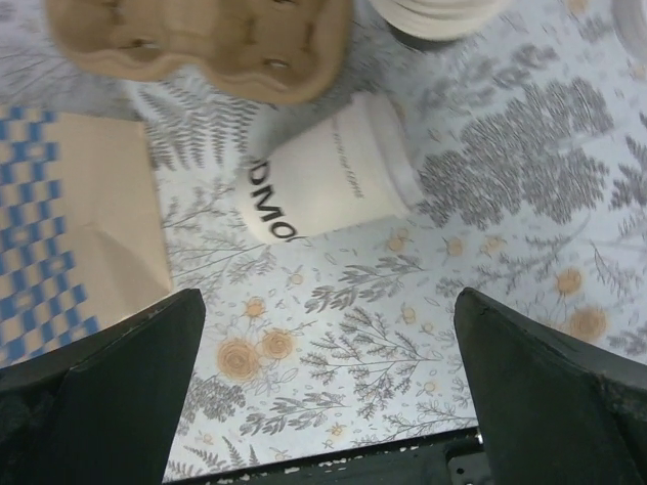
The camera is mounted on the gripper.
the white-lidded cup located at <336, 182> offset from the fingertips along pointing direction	13.0 cm.
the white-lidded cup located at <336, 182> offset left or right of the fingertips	Right 0.5 cm.
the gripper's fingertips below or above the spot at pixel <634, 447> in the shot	Above.
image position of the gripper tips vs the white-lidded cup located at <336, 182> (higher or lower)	Lower.
